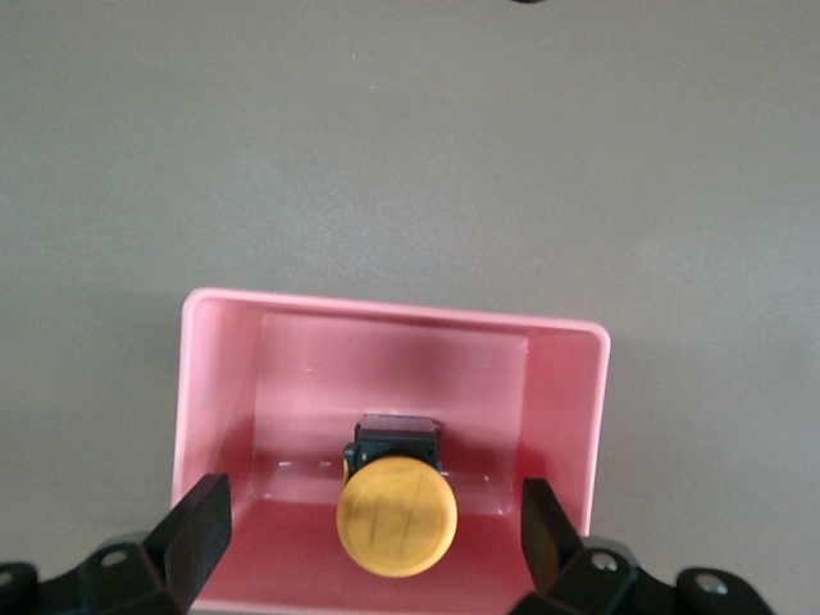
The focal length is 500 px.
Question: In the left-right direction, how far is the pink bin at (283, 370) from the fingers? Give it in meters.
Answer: left: 0.050 meters

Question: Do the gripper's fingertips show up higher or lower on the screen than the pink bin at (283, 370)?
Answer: lower

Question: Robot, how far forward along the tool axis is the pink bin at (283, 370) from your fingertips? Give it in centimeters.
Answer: about 7.6 centimeters

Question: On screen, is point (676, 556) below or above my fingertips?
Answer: below

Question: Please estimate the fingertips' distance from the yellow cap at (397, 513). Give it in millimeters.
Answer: about 11 millimeters

